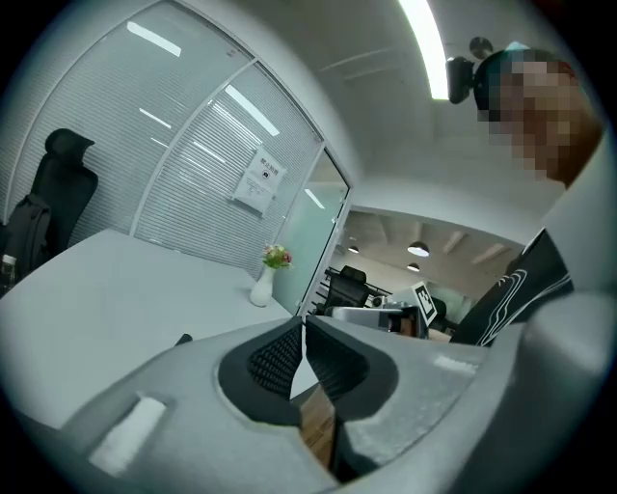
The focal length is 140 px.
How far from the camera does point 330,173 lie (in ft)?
6.113

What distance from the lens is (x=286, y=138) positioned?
1.205 metres

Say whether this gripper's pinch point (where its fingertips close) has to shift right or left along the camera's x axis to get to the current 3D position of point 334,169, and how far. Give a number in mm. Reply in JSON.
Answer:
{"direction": "right", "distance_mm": 357}

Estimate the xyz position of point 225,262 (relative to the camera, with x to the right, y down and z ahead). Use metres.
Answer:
(-0.687, 0.139, 1.104)

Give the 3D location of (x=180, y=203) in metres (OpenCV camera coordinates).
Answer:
(-0.844, -0.285, 0.761)

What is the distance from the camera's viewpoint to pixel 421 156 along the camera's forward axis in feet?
5.847

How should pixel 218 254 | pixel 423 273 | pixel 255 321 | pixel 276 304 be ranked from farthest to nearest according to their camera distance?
1. pixel 423 273
2. pixel 218 254
3. pixel 276 304
4. pixel 255 321

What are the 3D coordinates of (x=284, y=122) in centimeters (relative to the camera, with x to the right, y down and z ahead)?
(-22.3, -118.5, 113.1)

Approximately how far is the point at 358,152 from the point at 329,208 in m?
1.141

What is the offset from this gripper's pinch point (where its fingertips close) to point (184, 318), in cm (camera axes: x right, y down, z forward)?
(-38.9, 17.2, 23.1)

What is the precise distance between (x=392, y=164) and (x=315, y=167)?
4.877ft

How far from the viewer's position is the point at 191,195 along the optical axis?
2.624ft

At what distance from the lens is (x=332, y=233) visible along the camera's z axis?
217.7 cm

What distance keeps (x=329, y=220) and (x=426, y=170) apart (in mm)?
1722

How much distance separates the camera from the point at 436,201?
1506 mm

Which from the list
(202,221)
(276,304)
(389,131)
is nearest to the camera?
(276,304)

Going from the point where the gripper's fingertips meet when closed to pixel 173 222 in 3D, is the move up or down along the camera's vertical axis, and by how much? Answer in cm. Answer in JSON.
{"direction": "up", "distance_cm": 21.0}

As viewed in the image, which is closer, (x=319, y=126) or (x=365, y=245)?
(x=319, y=126)

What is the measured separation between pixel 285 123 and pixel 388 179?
176.0cm

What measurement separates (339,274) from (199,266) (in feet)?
5.027

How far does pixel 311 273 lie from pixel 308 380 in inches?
68.89

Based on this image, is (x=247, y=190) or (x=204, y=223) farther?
(x=247, y=190)

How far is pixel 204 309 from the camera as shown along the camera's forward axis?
44.3cm

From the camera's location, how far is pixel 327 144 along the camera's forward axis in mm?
1578

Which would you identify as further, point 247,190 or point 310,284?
point 310,284

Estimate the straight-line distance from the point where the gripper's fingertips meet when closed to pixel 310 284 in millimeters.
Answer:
2027

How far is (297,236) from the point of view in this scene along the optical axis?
1.740 m
